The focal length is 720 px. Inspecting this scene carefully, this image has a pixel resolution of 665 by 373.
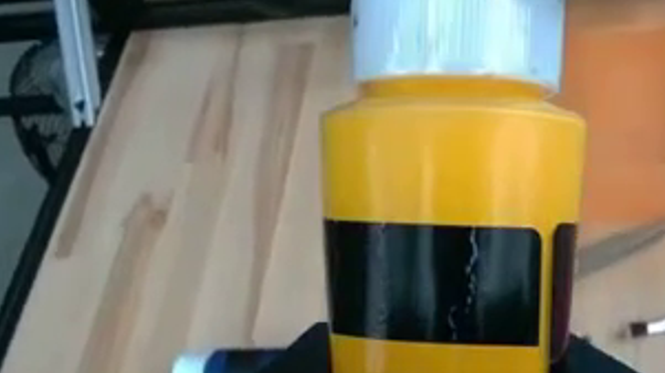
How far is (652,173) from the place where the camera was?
41.1 centimetres

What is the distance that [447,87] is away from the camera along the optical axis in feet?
0.265

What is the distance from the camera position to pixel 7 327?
1.762 ft

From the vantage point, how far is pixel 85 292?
53.8cm

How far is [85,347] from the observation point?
51.0 centimetres

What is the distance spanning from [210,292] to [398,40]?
44.6cm

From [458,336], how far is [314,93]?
0.525 metres

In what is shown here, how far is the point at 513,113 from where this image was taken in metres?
0.076

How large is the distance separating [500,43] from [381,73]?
0.045 feet

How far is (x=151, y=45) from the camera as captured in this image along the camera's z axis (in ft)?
2.226

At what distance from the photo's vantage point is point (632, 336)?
414 mm

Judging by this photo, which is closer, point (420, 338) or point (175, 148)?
point (420, 338)

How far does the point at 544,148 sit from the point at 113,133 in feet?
1.929

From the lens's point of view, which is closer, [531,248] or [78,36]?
[531,248]

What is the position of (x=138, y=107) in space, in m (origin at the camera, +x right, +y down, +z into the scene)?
(-0.166, -0.067, 0.636)

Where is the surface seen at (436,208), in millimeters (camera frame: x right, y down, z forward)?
(11, 2, 77)

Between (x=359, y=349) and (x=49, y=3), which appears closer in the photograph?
(x=359, y=349)

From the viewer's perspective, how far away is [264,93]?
60.7 cm

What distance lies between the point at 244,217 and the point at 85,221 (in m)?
0.134

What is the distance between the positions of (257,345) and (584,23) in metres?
0.342

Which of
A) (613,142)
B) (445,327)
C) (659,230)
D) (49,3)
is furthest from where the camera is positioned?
(49,3)

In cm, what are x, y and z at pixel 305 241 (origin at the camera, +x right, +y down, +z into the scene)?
(-1.8, 3.9, 51.2)

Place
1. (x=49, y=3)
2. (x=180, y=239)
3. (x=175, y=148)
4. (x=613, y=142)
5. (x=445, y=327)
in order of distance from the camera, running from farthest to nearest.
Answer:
(x=49, y=3) > (x=175, y=148) > (x=180, y=239) > (x=613, y=142) > (x=445, y=327)
